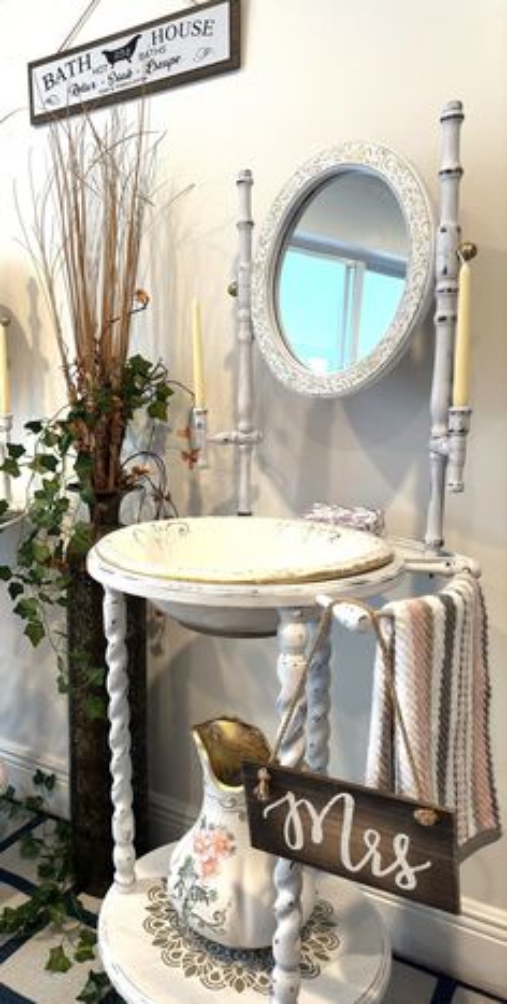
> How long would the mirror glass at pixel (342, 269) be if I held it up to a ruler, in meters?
0.382 m
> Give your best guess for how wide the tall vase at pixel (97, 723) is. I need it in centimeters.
12.9 cm
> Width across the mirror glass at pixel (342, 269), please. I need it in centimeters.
25.9 cm
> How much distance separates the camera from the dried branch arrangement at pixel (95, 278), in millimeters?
1632 mm
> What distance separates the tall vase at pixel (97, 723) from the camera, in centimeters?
162.3 cm
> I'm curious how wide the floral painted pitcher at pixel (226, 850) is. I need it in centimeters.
18.9 cm
